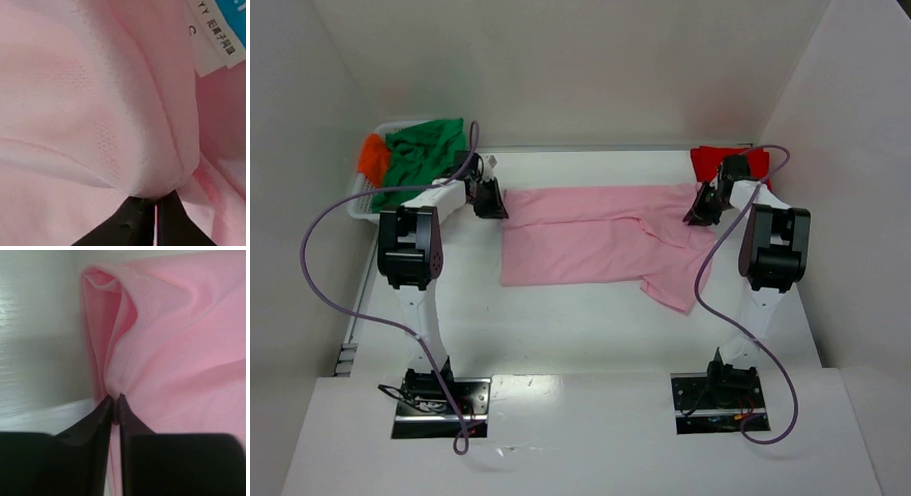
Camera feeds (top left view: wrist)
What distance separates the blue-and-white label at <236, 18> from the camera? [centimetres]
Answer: Close to 12 cm.
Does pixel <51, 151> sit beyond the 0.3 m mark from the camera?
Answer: nope
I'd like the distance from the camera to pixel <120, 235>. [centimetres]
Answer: Close to 9 cm.
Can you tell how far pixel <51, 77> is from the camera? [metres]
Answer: Close to 0.17 m.
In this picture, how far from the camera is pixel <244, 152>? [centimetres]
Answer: Pixel <244, 152> sits about 14 cm away.
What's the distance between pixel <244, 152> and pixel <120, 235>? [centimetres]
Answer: Approximately 7 cm.
